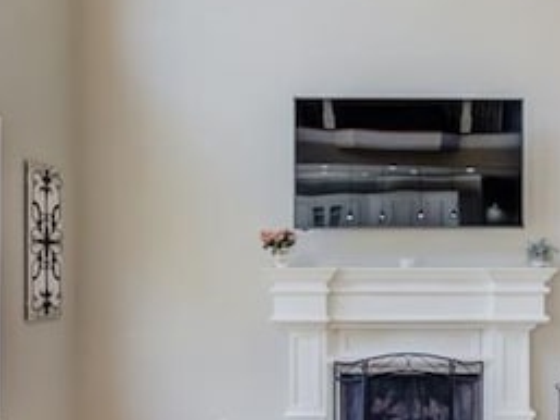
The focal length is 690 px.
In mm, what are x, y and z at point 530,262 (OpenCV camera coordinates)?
(1791, 370, 4675)

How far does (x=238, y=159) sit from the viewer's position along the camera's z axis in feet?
17.1

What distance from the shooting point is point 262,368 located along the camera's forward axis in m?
5.06

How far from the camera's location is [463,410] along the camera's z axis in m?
4.74

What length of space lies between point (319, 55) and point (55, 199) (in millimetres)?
2095

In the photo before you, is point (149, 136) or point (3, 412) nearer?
point (3, 412)

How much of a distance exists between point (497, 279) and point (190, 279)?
222 cm

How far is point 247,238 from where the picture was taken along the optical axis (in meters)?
5.16

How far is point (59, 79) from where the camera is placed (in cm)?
528

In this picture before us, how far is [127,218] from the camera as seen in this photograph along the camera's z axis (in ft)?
17.5

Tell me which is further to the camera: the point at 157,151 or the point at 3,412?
the point at 157,151

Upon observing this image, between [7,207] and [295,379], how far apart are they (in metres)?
2.13

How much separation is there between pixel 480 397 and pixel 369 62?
2.57 m

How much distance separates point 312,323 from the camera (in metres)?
4.80

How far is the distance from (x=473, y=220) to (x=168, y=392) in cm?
254

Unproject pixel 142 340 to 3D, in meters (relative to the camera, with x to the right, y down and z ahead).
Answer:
(-0.96, 0.96, 5.25)

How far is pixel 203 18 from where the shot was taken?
535 centimetres

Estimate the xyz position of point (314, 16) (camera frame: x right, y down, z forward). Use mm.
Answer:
(287, -1410, 5200)

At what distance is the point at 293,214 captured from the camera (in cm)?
509

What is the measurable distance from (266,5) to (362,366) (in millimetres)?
2727
